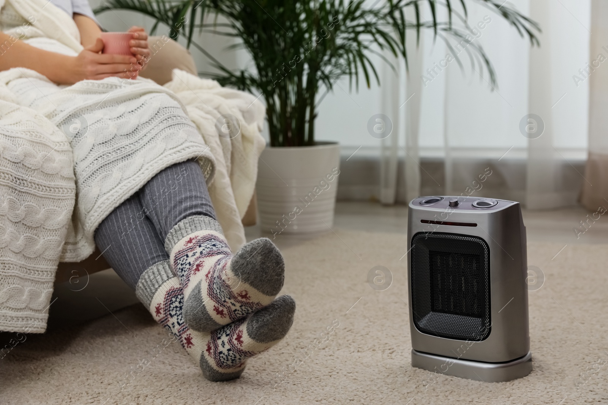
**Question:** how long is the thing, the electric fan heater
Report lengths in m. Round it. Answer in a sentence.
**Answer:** End to end, the electric fan heater spans about 0.3 m.

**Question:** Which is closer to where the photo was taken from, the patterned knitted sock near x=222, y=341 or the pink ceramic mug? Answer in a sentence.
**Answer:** From the camera's viewpoint, the closer of the patterned knitted sock near x=222, y=341 and the pink ceramic mug is the patterned knitted sock.

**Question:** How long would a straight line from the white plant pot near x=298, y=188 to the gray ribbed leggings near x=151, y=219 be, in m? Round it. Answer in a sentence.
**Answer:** The distance of the white plant pot near x=298, y=188 from the gray ribbed leggings near x=151, y=219 is about 1.4 m.

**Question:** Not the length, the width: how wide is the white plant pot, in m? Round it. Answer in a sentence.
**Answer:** Edge to edge, the white plant pot spans 0.3 m.

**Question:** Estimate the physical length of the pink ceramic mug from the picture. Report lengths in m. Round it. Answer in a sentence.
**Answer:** Taking its longest dimension, the pink ceramic mug measures about 0.1 m.

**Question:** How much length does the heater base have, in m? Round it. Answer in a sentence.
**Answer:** The longest visible dimension of the heater base is 0.2 m.

